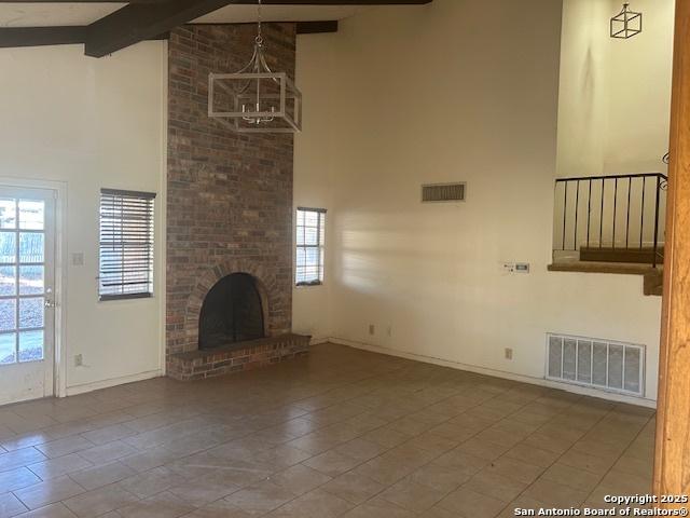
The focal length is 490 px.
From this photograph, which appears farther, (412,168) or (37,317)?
(412,168)

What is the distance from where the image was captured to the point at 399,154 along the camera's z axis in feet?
21.5

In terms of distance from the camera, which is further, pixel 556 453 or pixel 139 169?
pixel 139 169

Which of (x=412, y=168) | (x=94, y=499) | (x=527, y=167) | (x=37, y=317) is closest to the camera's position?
(x=94, y=499)

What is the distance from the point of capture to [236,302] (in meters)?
6.57

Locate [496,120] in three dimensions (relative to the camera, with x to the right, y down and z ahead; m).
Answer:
(1.73, -1.58, 5.62)

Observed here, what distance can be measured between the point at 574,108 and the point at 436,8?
82.8 inches

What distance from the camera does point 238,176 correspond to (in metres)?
6.09

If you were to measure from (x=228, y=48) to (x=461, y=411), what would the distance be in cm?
482

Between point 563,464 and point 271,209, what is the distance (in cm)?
446

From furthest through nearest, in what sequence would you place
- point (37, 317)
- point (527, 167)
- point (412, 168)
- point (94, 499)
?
point (412, 168)
point (527, 167)
point (37, 317)
point (94, 499)

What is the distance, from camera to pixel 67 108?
4.66 meters

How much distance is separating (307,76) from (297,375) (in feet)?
13.5

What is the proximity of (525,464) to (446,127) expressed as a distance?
13.1ft

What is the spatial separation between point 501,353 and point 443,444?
2.14 meters

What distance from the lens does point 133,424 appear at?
4.09m

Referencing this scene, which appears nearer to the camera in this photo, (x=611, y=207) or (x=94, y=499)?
(x=94, y=499)

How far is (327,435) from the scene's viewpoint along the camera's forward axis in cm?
395

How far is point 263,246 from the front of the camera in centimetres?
643

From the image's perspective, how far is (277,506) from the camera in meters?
2.87

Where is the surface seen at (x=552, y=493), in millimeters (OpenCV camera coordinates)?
(1305, 1474, 3098)

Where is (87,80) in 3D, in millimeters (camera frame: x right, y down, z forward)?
(-2497, -1733, 4785)

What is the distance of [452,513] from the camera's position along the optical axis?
2852mm
